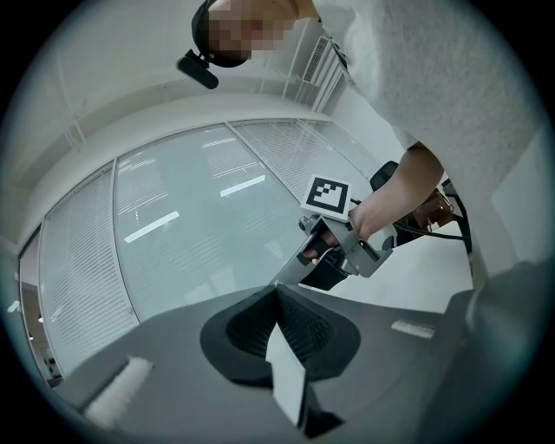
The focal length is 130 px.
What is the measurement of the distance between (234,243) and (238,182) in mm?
389

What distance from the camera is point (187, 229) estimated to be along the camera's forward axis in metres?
0.581

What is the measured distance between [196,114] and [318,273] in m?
1.781

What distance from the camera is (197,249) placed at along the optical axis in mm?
557

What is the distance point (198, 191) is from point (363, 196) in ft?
4.458

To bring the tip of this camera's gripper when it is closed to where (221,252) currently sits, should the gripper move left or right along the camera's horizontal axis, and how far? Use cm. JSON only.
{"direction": "left", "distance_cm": 27.4}

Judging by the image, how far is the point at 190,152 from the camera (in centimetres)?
79.9

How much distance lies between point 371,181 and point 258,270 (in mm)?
1206

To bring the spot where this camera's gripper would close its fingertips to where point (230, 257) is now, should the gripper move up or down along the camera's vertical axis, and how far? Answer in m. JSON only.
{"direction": "down", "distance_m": 0.121}

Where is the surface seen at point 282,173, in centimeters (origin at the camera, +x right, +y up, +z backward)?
(3.3, 35.3, -92.7)

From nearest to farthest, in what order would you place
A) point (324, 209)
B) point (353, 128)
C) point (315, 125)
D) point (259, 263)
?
point (324, 209)
point (259, 263)
point (315, 125)
point (353, 128)

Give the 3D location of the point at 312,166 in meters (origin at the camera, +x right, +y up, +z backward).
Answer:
(0.308, 0.487, -1.087)

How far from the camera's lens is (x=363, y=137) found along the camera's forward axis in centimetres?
184.8

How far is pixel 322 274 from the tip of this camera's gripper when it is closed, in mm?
120

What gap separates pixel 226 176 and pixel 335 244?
2.609ft

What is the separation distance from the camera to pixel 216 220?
2.106 feet

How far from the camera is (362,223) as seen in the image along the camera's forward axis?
18.4 centimetres

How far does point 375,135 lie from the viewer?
170.5 cm

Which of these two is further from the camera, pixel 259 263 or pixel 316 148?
pixel 316 148

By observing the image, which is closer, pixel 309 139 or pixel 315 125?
pixel 309 139

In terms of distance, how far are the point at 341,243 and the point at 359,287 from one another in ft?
1.046

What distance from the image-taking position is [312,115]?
1836mm

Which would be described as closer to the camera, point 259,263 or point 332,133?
point 259,263

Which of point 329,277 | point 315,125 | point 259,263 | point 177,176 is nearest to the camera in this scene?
point 329,277

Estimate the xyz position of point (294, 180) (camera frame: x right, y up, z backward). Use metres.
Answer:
(0.121, 0.293, -0.923)

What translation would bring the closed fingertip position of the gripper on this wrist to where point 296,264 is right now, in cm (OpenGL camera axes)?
(1.7, -0.6, -6.1)

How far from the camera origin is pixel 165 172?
2.219 feet
